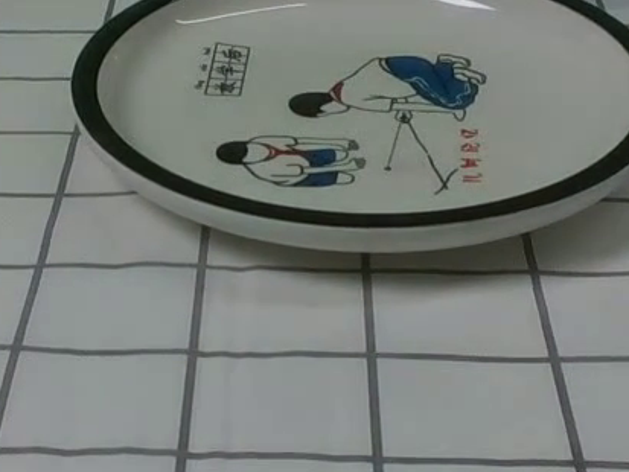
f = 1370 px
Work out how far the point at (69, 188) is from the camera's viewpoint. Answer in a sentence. From the lens, the point at (69, 188) is about 43.0 centimeters away.
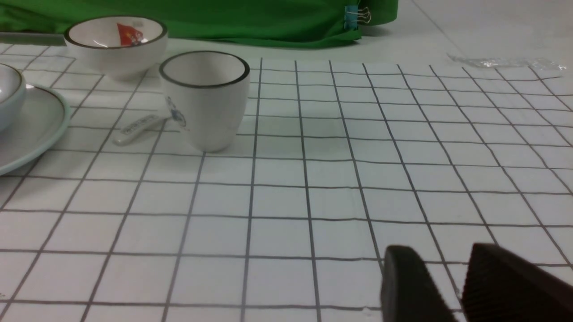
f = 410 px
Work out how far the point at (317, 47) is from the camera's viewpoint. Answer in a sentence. From the lens, the point at (317, 47) is about 63.3 centimeters away.
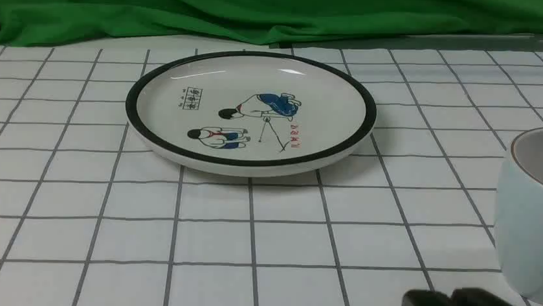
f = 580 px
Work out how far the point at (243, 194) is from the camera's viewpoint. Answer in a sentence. From the lens, the point at (243, 194) is about 38.5 centimeters away.
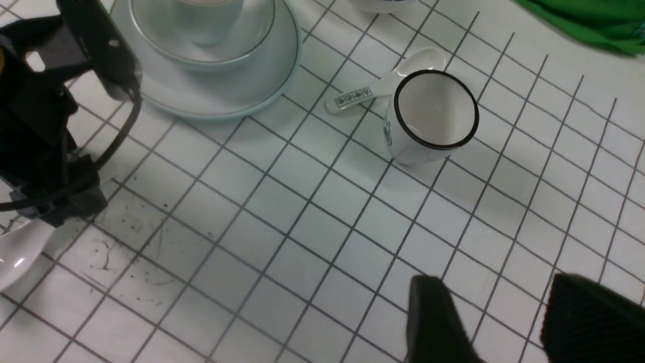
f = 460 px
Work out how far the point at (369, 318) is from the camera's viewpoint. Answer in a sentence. From the lens, the point at (369, 318) is about 41.1 centimeters away.
